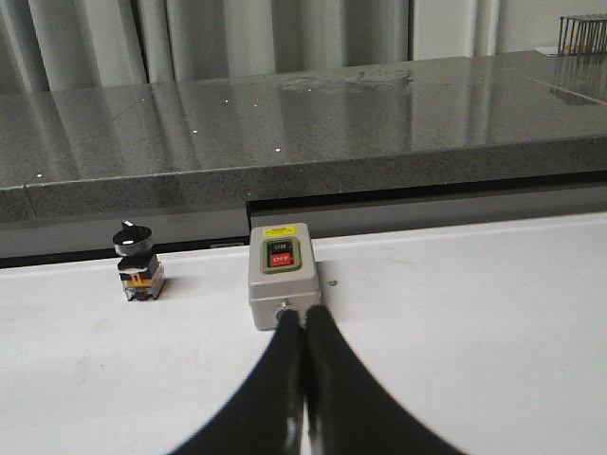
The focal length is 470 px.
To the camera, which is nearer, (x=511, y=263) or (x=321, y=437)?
(x=321, y=437)

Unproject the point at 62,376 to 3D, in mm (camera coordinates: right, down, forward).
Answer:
(-186, 126, 369)

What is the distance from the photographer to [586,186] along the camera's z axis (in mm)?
538

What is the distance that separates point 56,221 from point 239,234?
0.644ft

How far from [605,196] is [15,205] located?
0.652 m

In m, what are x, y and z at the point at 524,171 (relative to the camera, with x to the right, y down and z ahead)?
(0.244, -0.049, 0.511)

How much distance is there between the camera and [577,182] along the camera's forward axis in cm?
54.1

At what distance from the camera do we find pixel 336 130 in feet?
1.963

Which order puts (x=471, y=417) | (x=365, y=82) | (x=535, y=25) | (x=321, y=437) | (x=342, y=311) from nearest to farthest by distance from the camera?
(x=321, y=437)
(x=471, y=417)
(x=342, y=311)
(x=365, y=82)
(x=535, y=25)

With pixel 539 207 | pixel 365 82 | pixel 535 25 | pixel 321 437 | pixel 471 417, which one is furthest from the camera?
pixel 535 25

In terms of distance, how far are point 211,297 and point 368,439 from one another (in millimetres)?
403

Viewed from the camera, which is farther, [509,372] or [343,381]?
[509,372]

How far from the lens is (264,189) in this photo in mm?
506

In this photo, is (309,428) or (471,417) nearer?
(309,428)

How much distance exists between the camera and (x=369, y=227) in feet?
1.788

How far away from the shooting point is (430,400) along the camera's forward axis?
32.4 centimetres

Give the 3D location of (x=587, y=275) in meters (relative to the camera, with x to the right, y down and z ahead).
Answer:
(0.270, 0.055, 0.443)

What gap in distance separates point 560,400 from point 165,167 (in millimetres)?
418

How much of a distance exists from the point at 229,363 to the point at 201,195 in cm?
19.9

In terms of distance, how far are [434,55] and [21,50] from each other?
35.72 inches

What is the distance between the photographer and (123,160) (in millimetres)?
546

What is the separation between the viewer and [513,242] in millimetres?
505

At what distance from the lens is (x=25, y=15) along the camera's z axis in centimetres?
101.2
